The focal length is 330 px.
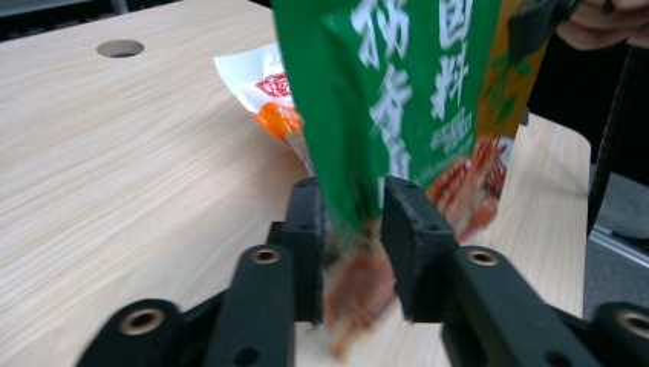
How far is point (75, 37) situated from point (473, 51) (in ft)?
1.479

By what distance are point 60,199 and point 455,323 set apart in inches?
10.68

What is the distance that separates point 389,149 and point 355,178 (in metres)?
0.018

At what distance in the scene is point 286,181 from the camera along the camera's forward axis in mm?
277

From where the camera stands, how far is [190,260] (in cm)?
21.6

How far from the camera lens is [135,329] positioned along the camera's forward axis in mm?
55

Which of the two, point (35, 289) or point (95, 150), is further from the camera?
point (95, 150)

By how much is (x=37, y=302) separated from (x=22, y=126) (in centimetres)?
17.5

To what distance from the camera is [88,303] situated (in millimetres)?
190

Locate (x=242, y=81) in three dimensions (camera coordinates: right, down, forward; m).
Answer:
(-0.067, -0.084, 0.272)

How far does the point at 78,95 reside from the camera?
31.6 centimetres

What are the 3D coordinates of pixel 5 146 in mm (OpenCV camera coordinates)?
(-253, -30, 261)

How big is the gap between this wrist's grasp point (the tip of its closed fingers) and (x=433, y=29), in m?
0.067

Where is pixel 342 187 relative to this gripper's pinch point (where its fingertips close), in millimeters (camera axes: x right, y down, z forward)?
(-4, -6, -3)

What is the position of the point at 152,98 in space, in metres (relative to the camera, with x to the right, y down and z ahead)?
(-0.171, -0.085, 0.328)

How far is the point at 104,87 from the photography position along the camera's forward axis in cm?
33.0

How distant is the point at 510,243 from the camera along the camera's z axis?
264 mm

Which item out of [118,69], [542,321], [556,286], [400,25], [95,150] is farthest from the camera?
[118,69]

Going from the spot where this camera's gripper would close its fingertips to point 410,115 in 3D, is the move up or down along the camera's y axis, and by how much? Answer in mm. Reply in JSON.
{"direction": "up", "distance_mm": 33}

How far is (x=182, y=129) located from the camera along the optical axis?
0.996ft

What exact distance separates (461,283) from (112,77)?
396 mm

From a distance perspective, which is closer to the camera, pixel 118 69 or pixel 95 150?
pixel 95 150

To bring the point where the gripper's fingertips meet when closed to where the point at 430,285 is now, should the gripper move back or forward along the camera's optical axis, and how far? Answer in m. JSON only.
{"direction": "back", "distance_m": 0.035}

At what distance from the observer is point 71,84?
32.6 centimetres

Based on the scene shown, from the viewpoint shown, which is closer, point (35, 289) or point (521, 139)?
point (35, 289)

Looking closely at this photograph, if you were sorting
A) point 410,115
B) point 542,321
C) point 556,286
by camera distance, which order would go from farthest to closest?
point 556,286
point 410,115
point 542,321

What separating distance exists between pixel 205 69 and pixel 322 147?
32.6cm
